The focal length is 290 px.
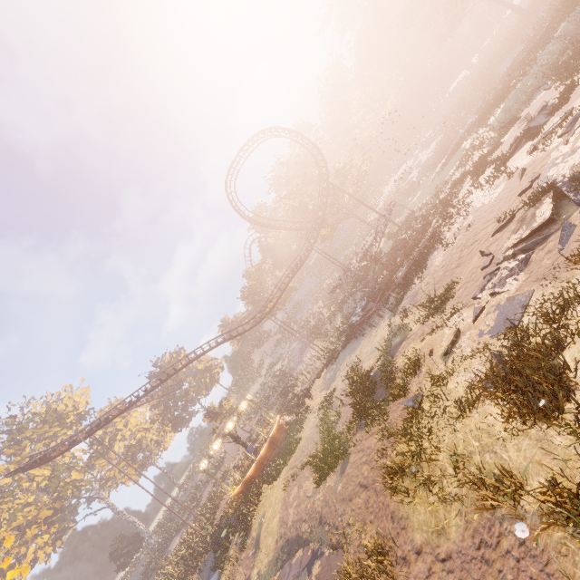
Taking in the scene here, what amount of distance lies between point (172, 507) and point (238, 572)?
50542mm

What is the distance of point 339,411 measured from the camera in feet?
53.9

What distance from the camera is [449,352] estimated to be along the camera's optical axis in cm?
999

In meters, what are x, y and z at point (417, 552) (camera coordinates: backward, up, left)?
(-6.30, -5.70, -2.77)

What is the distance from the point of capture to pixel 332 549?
995 centimetres

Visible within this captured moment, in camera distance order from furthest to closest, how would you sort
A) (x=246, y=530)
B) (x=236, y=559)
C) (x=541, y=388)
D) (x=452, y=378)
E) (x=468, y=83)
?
(x=468, y=83)
(x=246, y=530)
(x=236, y=559)
(x=452, y=378)
(x=541, y=388)

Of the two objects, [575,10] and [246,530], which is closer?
[246,530]

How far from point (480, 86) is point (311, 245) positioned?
1603 inches

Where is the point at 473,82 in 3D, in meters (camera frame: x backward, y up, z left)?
(-52.69, 37.62, -33.34)

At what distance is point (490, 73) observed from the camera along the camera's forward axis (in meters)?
46.5

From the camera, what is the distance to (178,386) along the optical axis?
178ft

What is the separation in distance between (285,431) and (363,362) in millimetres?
13693

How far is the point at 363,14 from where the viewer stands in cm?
6391

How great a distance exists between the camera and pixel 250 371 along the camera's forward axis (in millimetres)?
70688

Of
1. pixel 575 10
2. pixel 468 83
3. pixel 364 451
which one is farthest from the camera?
pixel 468 83

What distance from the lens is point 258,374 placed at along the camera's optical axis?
6394 cm

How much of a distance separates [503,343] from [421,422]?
3.28 m

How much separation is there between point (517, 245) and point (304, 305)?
188 feet

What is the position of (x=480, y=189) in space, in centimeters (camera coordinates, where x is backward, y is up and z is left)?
(-1830, 632, -1204)

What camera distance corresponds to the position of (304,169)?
4397 cm

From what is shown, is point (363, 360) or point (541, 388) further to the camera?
point (363, 360)

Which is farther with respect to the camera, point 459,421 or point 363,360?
point 363,360

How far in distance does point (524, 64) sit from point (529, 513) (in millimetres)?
37514
